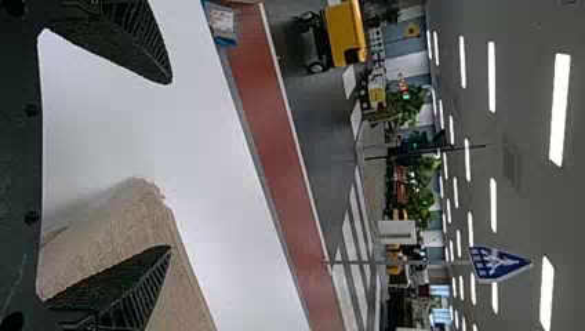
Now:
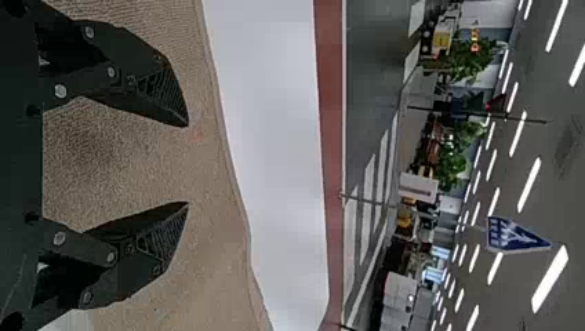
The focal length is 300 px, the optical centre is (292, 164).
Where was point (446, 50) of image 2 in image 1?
[383, 102]
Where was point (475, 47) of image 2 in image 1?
[406, 95]
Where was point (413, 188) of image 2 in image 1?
[392, 233]
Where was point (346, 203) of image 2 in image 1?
[333, 269]
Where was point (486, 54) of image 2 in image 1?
[417, 98]
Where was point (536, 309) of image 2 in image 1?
[547, 328]
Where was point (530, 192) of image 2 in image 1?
[497, 210]
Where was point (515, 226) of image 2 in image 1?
[495, 252]
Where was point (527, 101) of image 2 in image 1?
[465, 130]
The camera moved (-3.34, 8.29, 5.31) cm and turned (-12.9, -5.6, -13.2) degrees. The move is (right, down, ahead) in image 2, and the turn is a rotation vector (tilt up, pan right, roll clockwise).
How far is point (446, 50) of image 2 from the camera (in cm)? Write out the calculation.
Match in image 1: (383, 102)
Lens distortion: small
With the camera's turn undone = (383, 102) rotated by (12.9, 5.6, 13.2) degrees = (445, 53)
Disparity in y = 53 - 50 = 3 px, too small to triangulate
Depth by eye: about 762.1 cm
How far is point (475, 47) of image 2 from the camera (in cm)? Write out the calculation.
Match in image 1: (406, 95)
Lens distortion: small
With the camera's turn undone = (406, 95) rotated by (12.9, 5.6, 13.2) degrees = (474, 50)
Disparity in y = 50 - 47 = 3 px, too small to triangulate
Depth by eye: about 761.9 cm
